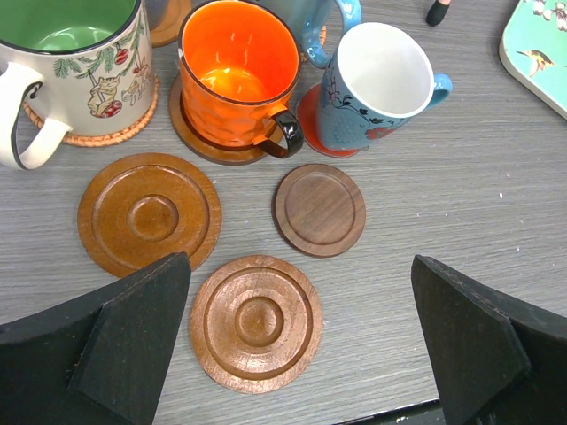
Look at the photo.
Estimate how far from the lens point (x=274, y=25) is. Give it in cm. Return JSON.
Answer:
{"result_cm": 29.3}
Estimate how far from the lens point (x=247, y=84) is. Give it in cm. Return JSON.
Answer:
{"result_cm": 35.5}
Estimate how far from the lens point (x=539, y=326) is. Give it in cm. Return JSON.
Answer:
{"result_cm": 7.3}
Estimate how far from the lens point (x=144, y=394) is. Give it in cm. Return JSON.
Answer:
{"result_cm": 11.1}
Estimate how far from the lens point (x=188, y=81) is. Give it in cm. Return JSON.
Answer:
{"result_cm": 27.0}
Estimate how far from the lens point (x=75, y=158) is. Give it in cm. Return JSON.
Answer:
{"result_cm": 32.2}
